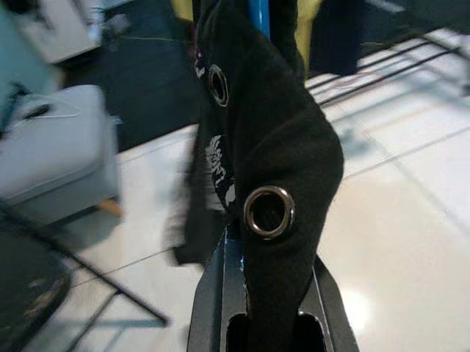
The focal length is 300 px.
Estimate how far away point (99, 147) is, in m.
0.861
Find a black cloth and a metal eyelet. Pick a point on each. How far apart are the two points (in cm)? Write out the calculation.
Black cloth: at (272, 136), depth ≈ 6.8 cm
Metal eyelet: at (268, 191), depth ≈ 6.5 cm
Difference across the image ≈ 1.3 cm
Depth difference = 6.8 − 6.5 = 0.3 cm
Distance = √(difference across the image² + depth difference²) = √(1.3² + 0.3²) = 1.3 cm
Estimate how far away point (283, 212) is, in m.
0.064
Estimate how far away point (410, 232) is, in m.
0.781
